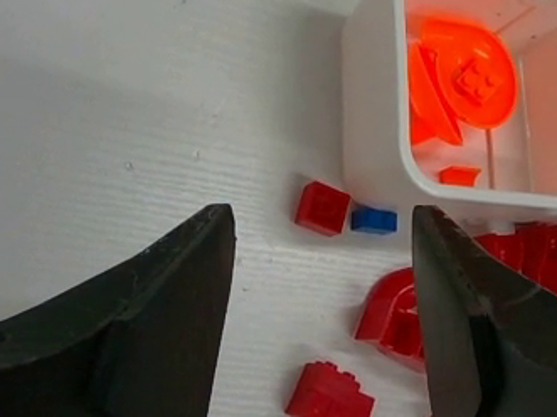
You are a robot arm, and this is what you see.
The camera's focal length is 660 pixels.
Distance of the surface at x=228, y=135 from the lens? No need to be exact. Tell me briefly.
25 centimeters.
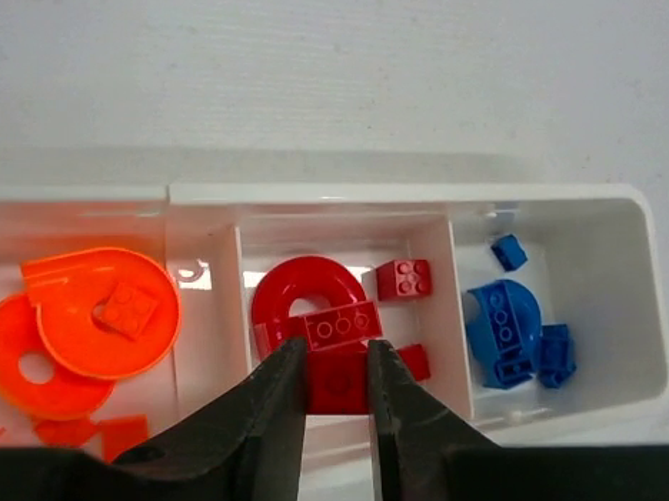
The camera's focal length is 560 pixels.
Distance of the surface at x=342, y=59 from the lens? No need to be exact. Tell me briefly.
27 centimeters.
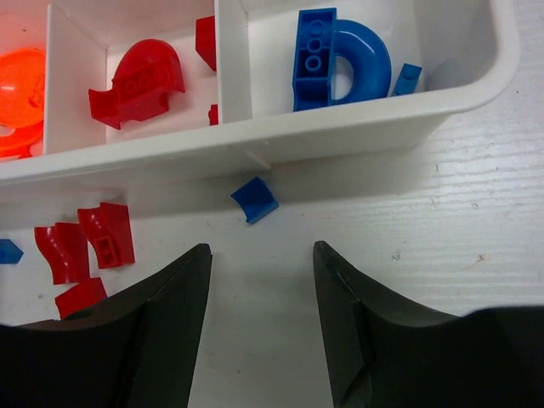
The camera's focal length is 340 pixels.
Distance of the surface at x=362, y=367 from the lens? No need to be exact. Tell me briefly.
7 centimeters.
